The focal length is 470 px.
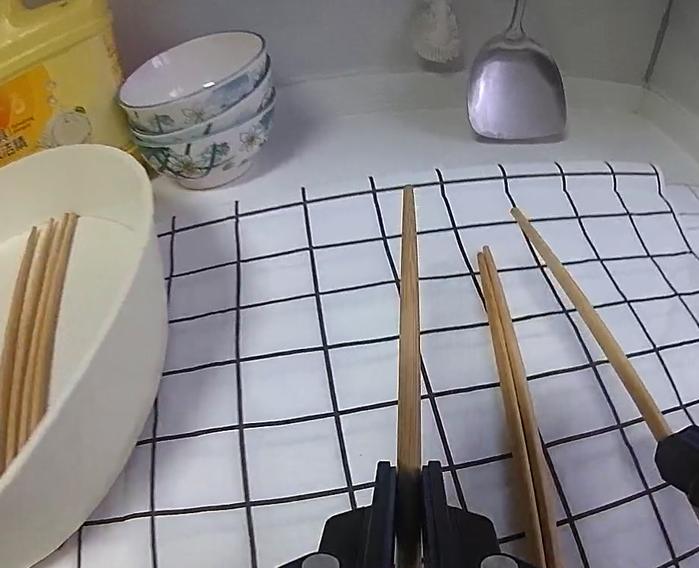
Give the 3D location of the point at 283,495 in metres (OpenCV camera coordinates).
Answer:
(-0.031, 0.092, 0.191)

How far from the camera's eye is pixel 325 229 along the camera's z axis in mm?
305

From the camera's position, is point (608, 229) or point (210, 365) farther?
point (608, 229)

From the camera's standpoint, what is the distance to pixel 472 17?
0.381 m

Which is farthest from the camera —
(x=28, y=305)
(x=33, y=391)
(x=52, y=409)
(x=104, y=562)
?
(x=28, y=305)

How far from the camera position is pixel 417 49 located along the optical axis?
39.4 centimetres

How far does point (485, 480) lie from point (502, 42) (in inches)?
13.56

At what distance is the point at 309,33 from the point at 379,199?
7.50 inches

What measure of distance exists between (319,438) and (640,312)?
20.9 cm

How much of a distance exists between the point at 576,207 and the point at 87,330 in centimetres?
33.2

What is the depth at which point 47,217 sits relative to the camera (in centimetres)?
30.7

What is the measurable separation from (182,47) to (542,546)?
42.4 centimetres

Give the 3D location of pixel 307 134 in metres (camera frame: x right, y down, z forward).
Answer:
(-0.040, -0.137, 0.412)

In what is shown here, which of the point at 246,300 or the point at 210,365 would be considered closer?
the point at 210,365

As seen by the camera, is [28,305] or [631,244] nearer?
[28,305]

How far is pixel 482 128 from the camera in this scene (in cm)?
37.6

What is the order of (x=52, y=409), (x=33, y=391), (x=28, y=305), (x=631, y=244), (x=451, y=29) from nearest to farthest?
(x=52, y=409) → (x=33, y=391) → (x=28, y=305) → (x=631, y=244) → (x=451, y=29)

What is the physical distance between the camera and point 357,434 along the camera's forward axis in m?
0.211

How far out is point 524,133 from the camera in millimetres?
380

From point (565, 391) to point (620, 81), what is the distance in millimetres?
429

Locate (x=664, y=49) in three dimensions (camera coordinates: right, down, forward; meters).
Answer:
(0.350, -0.297, 0.410)

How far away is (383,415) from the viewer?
0.711 ft

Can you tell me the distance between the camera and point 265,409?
0.222 meters
